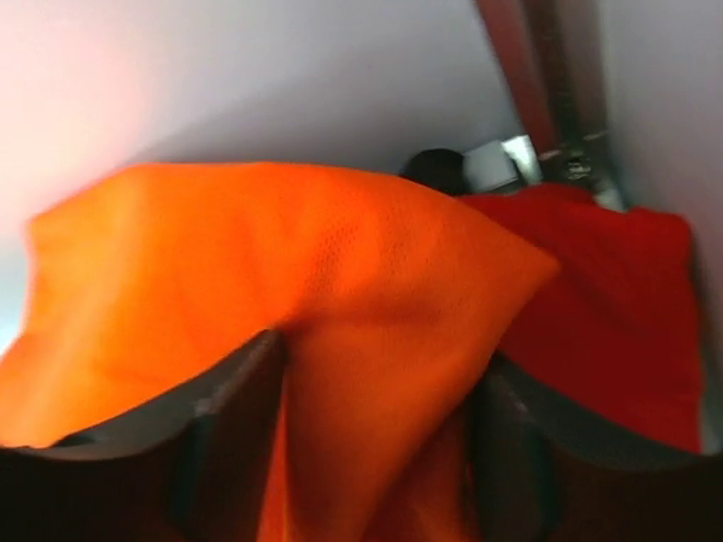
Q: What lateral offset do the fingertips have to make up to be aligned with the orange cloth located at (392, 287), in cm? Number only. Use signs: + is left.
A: -0.6
